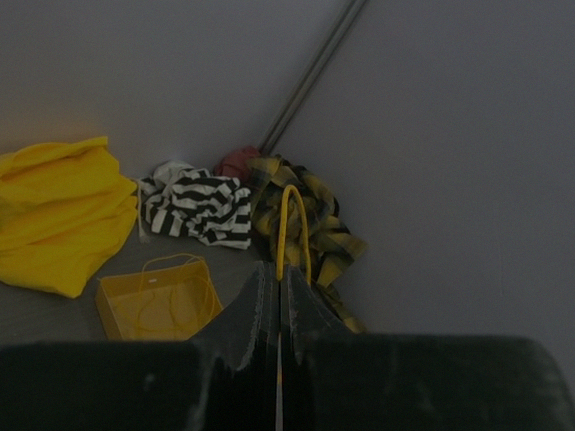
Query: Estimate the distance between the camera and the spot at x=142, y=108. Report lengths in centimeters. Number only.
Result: 73.4
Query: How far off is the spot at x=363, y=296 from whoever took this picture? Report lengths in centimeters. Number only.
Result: 92.8
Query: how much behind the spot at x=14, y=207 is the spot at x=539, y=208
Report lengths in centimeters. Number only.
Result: 9.4
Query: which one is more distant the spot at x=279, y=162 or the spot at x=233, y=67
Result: spot at x=279, y=162
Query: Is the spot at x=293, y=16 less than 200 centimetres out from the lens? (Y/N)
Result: Y
